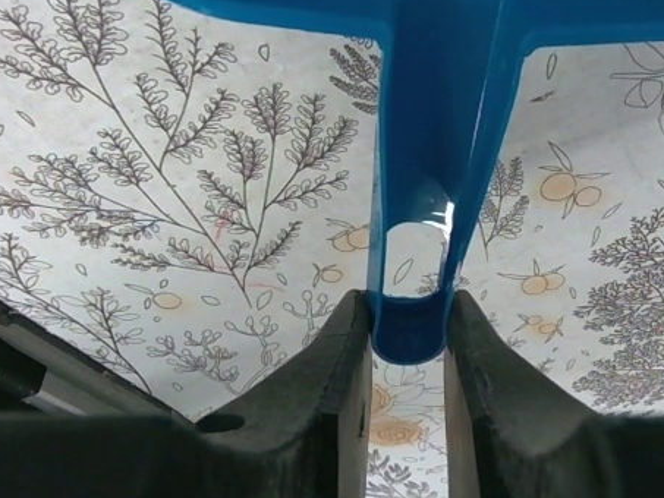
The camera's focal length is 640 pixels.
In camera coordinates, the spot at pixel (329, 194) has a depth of 179 mm.
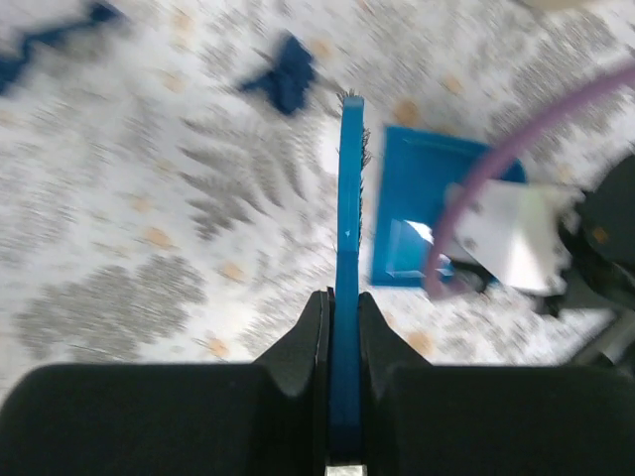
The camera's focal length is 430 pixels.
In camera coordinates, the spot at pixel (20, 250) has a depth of 310 mm.
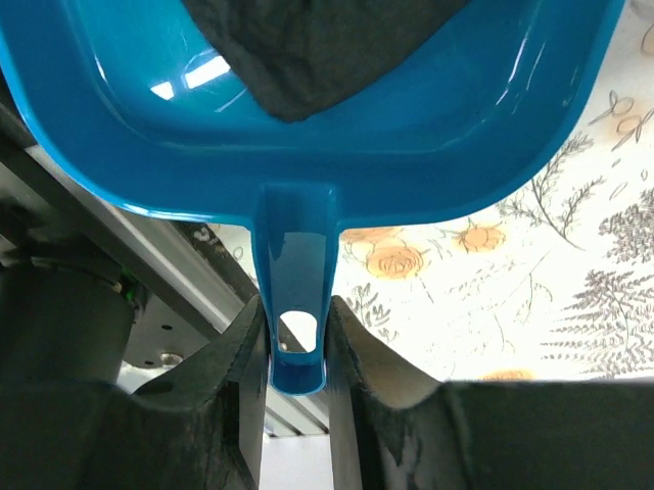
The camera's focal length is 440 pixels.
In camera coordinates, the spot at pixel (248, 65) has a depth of 92 mm.
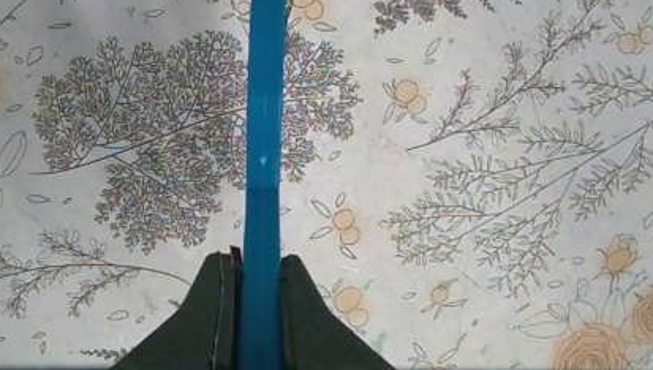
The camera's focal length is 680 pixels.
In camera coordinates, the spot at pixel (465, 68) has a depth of 299 mm.
